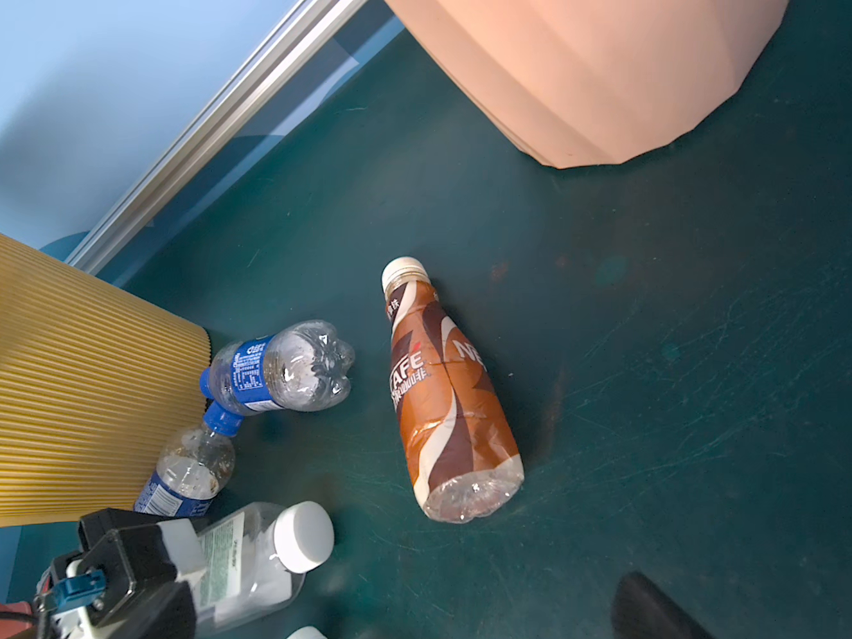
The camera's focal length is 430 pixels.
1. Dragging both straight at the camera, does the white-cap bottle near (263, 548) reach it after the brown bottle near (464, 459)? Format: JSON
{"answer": "yes"}
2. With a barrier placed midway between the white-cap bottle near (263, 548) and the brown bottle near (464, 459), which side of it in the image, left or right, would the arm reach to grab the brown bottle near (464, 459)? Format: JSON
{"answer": "right"}
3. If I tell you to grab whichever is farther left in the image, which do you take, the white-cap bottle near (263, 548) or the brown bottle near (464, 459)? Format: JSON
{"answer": "the white-cap bottle"}
